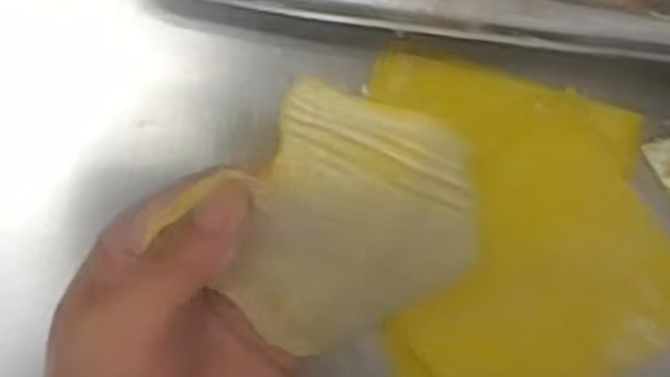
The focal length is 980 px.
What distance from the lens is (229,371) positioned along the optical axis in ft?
1.042

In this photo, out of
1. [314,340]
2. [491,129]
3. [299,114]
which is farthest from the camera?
[491,129]

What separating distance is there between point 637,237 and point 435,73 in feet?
0.320

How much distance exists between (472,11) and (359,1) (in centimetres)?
3.5

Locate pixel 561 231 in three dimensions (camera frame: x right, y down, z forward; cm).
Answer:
(8.3, 1.6, 36.5)

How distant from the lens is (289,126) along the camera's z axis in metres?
0.248

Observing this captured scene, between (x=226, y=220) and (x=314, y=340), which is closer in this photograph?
(x=226, y=220)

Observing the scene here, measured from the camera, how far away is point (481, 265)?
1.181 feet

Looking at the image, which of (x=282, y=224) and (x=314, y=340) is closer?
(x=282, y=224)

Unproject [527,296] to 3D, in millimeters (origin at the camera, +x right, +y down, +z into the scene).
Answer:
(70, 40, 365)

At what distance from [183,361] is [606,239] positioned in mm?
167

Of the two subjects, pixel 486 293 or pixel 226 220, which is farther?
pixel 486 293

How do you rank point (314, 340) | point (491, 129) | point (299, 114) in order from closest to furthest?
point (299, 114)
point (314, 340)
point (491, 129)

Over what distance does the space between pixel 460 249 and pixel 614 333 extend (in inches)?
3.85

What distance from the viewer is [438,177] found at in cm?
26.7

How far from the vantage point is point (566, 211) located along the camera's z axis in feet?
1.196

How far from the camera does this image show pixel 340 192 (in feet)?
0.823

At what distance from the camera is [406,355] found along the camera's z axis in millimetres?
359

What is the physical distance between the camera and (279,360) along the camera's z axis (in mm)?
318

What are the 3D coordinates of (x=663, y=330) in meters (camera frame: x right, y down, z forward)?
(0.122, 0.053, 0.373)

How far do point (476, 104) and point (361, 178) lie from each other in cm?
11.6

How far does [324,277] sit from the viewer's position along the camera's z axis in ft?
0.940

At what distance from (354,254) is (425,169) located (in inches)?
1.24
